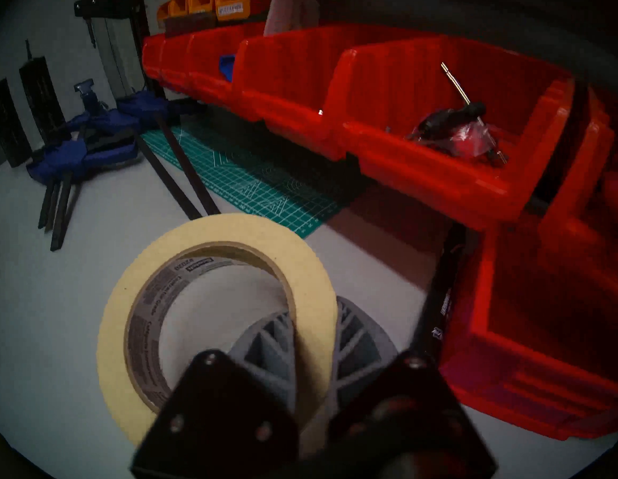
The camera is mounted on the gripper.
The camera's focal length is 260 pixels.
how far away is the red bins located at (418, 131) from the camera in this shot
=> It's roughly 6.3in from the lens.
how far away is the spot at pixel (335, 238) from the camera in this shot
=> It's roughly 9.6in from the lens.
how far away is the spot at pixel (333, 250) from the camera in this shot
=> It's roughly 9.1in from the lens.
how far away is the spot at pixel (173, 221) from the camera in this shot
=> It's roughly 10.4in from the lens.
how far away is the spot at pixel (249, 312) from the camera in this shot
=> It's roughly 7.4in from the lens.
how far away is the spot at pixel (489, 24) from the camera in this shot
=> It's roughly 7.1in from the lens.
